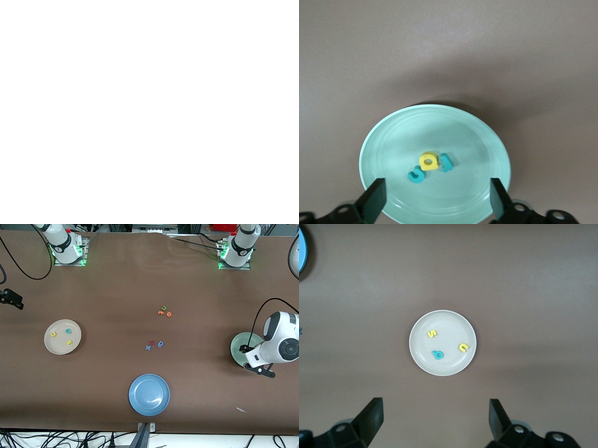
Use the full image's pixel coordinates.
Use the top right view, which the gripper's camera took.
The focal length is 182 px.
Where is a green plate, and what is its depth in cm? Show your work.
Position in the image: (392, 135)
Edge pixels: (358, 164), (509, 164)
Size in the image = 509 - 358 = 151 px
Real size: about 19.2 cm
Depth = focal length * real size / size in the image = 182 * 19.2 / 151 = 23.1 cm
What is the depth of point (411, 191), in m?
0.263
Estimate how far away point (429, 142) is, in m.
0.237
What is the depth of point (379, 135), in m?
0.226
